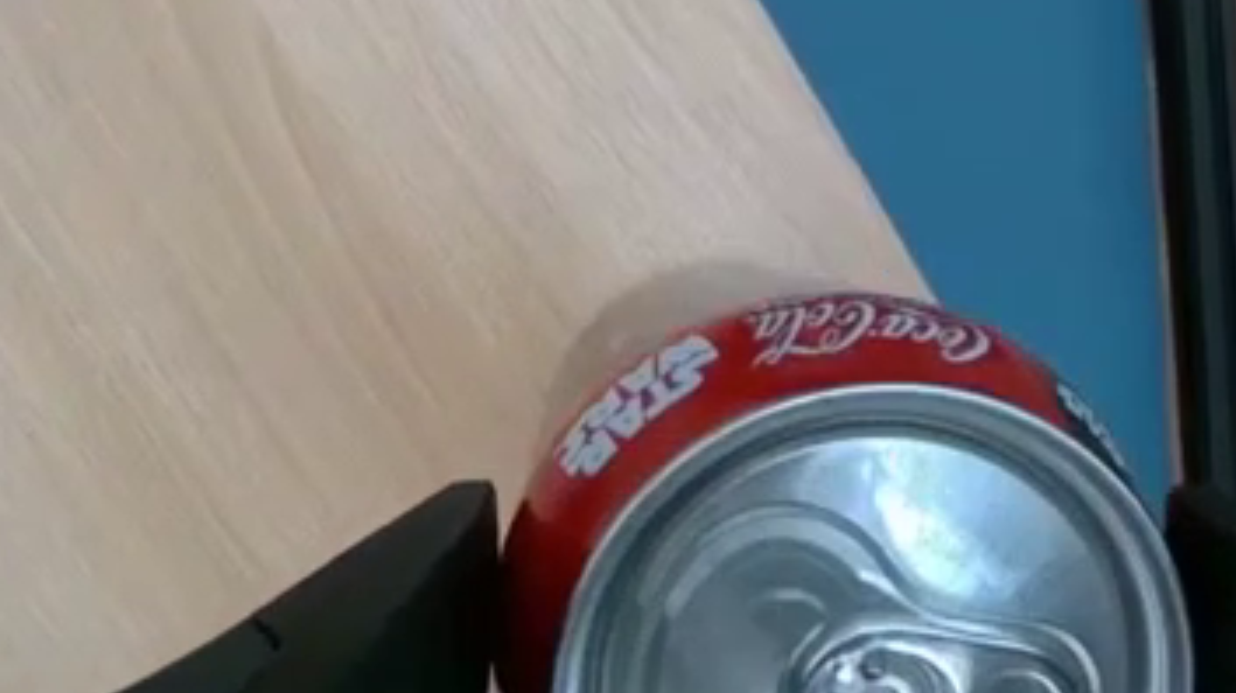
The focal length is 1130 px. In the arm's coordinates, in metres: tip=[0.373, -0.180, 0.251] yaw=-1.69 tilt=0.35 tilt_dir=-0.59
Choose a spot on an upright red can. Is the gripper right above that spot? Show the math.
Upright red can: at (835, 600)
Where the gripper would land: (839, 538)
Gap right in the image ≈ -0.006 m
Gap up in the image ≈ -0.001 m
Image right, in the arm's axes = (cos(yaw), sin(yaw)) = (cos(-1.69), sin(-1.69)) = (-0.119, -0.993)
Image up, in the arm's axes = (-sin(yaw), cos(yaw)) = (0.993, -0.119)
Move = gap right × image right + gap up × image up = -0.006 × (-0.119, -0.993) + (-0.001) × (0.993, -0.119) = (0.000, 0.006) m
Target = tip + move = (0.373, -0.180) + (0.000, 0.006) = (0.373, -0.174) m
Length of the move = √(0.000² + 0.006²) = 0.006 m
Lined up (within 0.02 m)? 0.006 < 0.02, so yes
